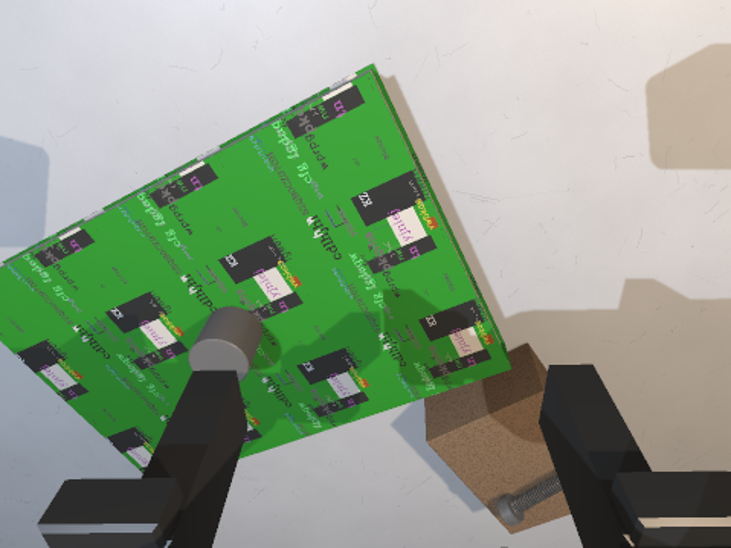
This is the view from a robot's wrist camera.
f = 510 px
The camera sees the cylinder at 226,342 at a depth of 23 cm.
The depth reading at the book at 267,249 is 24 cm.
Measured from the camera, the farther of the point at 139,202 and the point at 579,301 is the point at 579,301.
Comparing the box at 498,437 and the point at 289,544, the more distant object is the point at 289,544.
